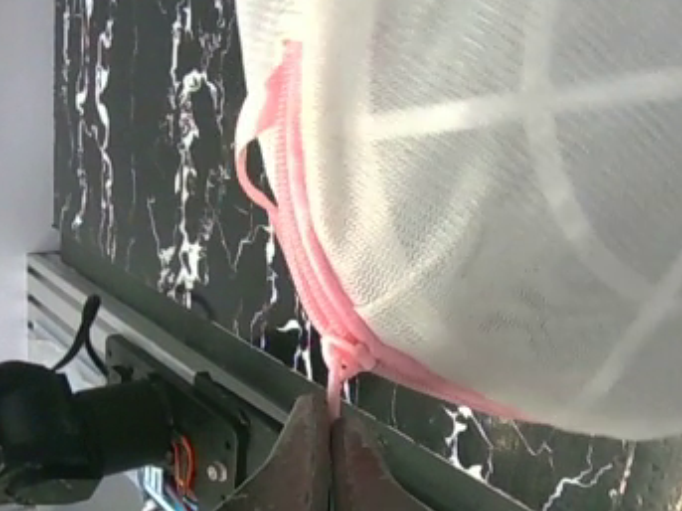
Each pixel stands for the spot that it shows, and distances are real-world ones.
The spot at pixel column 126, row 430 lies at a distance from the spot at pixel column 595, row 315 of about 444 mm.
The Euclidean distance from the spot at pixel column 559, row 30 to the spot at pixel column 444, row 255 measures 39 mm.
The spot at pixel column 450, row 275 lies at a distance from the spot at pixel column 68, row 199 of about 626 mm.
